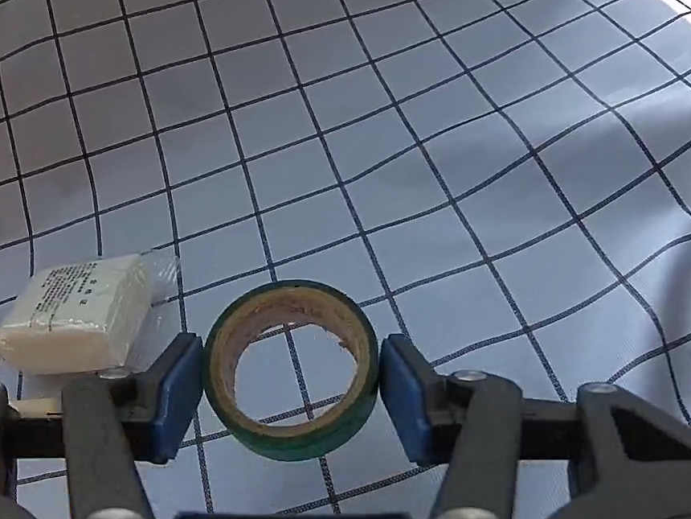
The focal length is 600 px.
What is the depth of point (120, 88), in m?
0.31
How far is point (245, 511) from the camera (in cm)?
17.4
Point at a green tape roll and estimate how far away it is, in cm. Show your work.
Pixel: (272, 306)
Endpoints: (290, 282), (290, 460)
Apparent size = 460 - 282 = 178 px
True size ≈ 3.9 cm
Depth = focal length × true size / apparent size = 600 × 3.9 / 178 = 13.1 cm
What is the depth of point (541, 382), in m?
0.18
